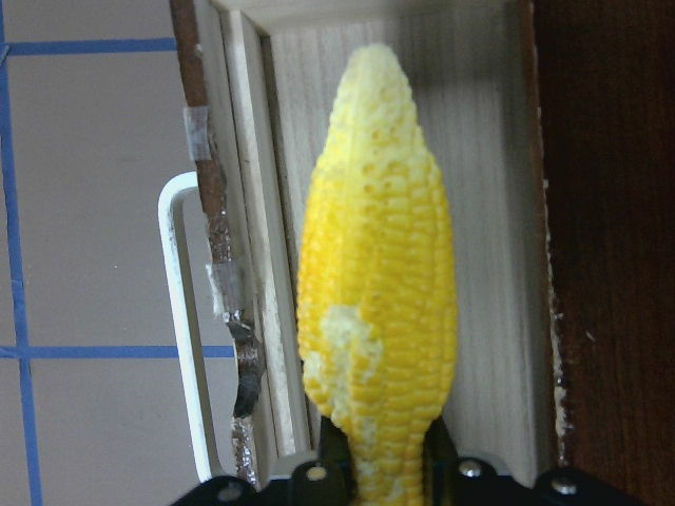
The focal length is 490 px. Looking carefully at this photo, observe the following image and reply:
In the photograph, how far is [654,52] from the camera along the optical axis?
0.165 metres

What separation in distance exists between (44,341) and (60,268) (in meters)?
0.062

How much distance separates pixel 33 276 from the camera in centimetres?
39.1

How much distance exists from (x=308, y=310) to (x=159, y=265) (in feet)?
0.958

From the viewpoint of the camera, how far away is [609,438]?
0.179 metres

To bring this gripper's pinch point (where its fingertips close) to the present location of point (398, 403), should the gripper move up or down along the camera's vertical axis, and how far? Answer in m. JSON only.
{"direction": "up", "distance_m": 0.021}

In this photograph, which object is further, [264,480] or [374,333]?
[264,480]

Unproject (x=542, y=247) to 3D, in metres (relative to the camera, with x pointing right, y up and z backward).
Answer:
(0.073, 0.003, -0.176)

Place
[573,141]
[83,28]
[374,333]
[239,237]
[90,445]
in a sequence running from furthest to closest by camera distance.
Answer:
1. [90,445]
2. [83,28]
3. [239,237]
4. [573,141]
5. [374,333]

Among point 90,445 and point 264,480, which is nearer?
point 264,480

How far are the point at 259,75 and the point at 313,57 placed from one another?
33 millimetres

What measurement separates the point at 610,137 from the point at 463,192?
0.099 m

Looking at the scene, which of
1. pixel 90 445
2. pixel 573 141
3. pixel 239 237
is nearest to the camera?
pixel 573 141

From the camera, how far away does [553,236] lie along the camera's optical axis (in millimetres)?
173

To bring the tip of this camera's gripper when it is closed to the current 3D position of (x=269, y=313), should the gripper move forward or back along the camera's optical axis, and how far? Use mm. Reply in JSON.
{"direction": "forward", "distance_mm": 75}

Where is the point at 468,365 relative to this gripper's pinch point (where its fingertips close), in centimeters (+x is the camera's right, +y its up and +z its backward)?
(6.0, -0.5, -11.5)

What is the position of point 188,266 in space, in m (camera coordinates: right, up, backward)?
(-0.076, -0.006, -0.244)

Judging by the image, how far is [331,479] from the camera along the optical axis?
0.111m

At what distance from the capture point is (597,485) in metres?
0.105

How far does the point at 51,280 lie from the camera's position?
390mm

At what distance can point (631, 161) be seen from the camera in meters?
0.169

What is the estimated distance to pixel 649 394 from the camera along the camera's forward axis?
0.580 feet

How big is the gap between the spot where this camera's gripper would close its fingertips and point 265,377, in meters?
0.086

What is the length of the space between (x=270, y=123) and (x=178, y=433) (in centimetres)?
27.4

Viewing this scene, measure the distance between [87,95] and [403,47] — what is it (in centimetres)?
25.8

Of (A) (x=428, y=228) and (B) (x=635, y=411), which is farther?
(B) (x=635, y=411)

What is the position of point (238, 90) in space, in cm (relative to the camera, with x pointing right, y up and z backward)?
(-4.6, 7.6, -22.4)
